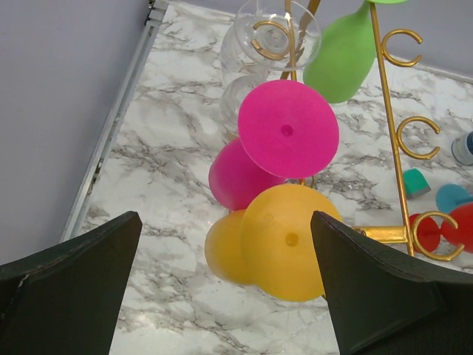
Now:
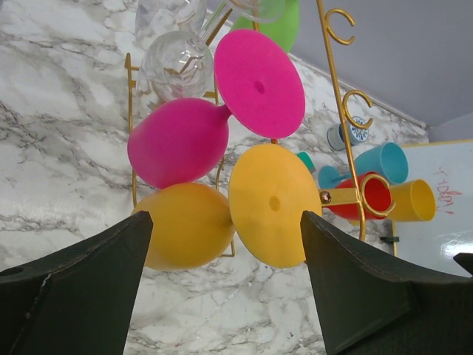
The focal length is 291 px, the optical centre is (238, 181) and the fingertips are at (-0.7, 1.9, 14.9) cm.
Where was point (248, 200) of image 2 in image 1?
[261, 235]
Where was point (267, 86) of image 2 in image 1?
[296, 129]
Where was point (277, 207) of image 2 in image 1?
[295, 243]
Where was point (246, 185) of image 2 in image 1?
[260, 222]
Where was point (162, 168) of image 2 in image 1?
[229, 195]
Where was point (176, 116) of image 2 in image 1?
[235, 153]
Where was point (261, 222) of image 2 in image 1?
[273, 257]
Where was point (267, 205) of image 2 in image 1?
[283, 241]
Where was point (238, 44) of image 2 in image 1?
[265, 96]
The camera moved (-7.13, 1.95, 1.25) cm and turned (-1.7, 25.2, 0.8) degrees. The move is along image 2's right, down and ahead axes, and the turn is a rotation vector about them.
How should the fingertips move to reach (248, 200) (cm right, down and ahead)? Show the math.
Match in image 1: (261, 235)
Lens distortion: small
Corrected for the turn = (261, 235) rotated by (1.7, -25.2, -0.8) degrees = (129, 230)
Disparity in x = 129 − 248 = -119 px
Pixels from centre = 129 − 238 = -109 px
Depth = (focal length × move right − pixels from centre × move ahead) ÷ disparity = (291 × (-7.13) − (-109) × 1.25) ÷ (-119) = (-2074.83 − (-136.25)) ÷ (-119) = -1938.58 ÷ (-119) = 16.3 cm
Right of the camera = (x − centre x) × depth ÷ focal length = (248 − 238) × 16.3 ÷ 291 = 0.6 cm
Down from the camera = (y − centre y) × depth ÷ focal length = (200 − 181) × 16.3 ÷ 291 = 1.1 cm
From the fingertips = (right, down, depth) − fingertips = (0.6, 1.1, 16.3) − (-0.7, 1.9, 14.9) = (1.3, -0.8, 1.4) cm
Is that point where the fingertips would close? maybe
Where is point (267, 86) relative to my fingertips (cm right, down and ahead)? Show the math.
Match in image 1: (296, 129)
Lens distortion: small
Corrected for the turn = (296, 129) rotated by (1.7, -25.2, -0.8) degrees = (165, 119)
Disparity in x = 165 − 267 = -102 px
Pixels from centre = 165 − 238 = -73 px
Depth = (focal length × move right − pixels from centre × move ahead) ÷ disparity = (291 × (-7.13) − (-73) × 1.25) ÷ (-102) = (-2074.83 − (-91.25)) ÷ (-102) = -1983.58 ÷ (-102) = 19.4 cm
Right of the camera = (x − centre x) × depth ÷ focal length = (267 − 238) × 19.4 ÷ 291 = 1.9 cm
Down from the camera = (y − centre y) × depth ÷ focal length = (86 − 181) × 19.4 ÷ 291 = -6.3 cm
From the fingertips = (right, down, depth) − fingertips = (1.9, -6.3, 19.4) − (-0.7, 1.9, 14.9) = (2.6, -8.2, 4.5) cm
Is that point where the fingertips would close? no
